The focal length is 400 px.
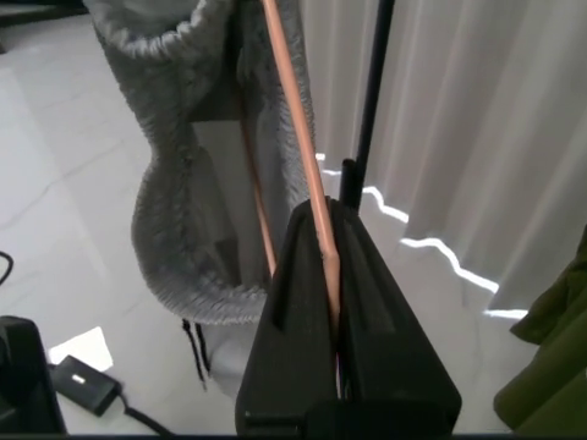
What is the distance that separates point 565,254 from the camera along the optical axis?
3.710 ft

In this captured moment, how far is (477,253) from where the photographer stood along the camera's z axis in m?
1.433

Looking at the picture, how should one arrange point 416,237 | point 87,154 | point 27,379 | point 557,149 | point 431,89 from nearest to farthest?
1. point 27,379
2. point 557,149
3. point 431,89
4. point 416,237
5. point 87,154

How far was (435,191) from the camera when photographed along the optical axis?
4.850ft

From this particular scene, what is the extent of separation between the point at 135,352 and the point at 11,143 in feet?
4.998

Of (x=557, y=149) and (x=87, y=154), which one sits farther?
(x=87, y=154)

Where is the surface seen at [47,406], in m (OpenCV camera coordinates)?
(-0.269, 0.204, 0.422)

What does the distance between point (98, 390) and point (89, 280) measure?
45.6 centimetres

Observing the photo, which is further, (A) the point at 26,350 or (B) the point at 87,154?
(B) the point at 87,154

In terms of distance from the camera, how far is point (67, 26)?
3.414 meters

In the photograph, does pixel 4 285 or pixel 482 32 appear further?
pixel 4 285

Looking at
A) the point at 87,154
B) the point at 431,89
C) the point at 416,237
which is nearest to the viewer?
the point at 431,89

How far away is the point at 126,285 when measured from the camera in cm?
143.2

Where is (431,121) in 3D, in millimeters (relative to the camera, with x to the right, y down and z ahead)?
(475, -340, 1366)

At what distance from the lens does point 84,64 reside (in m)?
2.848

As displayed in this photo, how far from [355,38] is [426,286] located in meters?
0.971

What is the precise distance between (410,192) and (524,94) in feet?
1.988

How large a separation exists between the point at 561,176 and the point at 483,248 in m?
0.409

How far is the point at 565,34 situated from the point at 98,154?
6.517 ft

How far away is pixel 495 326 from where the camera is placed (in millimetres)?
1367

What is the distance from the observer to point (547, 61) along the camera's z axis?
994mm

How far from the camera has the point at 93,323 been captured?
4.301 feet

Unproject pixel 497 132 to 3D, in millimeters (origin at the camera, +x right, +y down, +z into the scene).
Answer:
(620, -266, 1200)
